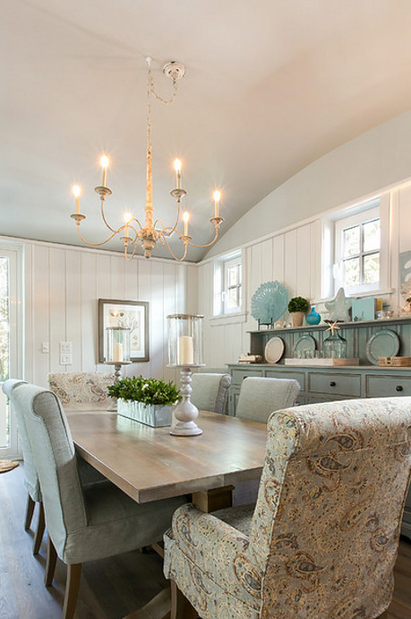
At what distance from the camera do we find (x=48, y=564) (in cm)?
180

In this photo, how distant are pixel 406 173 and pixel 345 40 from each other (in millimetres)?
943

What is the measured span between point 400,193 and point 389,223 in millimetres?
206

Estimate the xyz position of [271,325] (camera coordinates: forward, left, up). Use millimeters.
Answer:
(3803, -628, -168)

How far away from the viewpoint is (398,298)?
281 cm

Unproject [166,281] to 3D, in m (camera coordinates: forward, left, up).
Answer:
(5.05, 0.47, 0.32)

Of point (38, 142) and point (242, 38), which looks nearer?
point (242, 38)

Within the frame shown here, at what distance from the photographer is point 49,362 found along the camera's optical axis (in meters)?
4.29

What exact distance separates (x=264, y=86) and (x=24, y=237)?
2.82m

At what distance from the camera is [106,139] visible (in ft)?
10.3

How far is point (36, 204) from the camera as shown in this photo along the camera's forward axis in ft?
12.7

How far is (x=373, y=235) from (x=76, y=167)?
2.42 meters

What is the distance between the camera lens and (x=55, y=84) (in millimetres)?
2655

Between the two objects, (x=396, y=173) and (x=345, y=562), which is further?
(x=396, y=173)

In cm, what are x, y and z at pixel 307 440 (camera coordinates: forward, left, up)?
(79, -21, -27)

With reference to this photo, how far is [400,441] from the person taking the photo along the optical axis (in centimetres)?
97

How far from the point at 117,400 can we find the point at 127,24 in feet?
6.79

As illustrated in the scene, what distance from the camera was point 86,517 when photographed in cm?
148

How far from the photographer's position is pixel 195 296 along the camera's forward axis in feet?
17.2

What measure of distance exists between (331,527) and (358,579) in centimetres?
28

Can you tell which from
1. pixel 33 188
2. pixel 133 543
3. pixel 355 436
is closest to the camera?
pixel 355 436

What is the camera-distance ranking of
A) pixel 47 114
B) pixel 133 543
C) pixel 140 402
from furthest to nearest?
1. pixel 47 114
2. pixel 140 402
3. pixel 133 543

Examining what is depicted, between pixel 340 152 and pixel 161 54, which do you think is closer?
pixel 161 54
